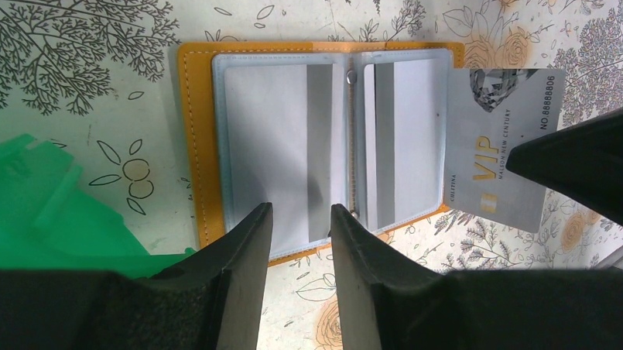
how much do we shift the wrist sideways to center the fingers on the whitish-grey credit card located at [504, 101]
3.9 in right
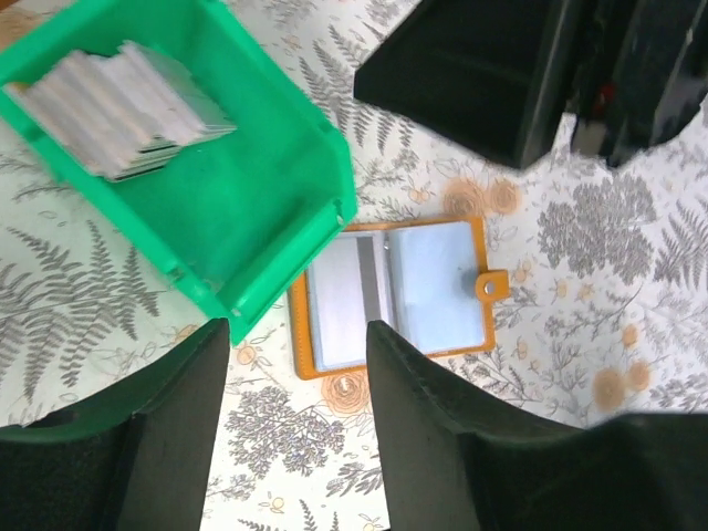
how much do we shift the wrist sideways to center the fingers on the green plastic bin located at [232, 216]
1.8 in left
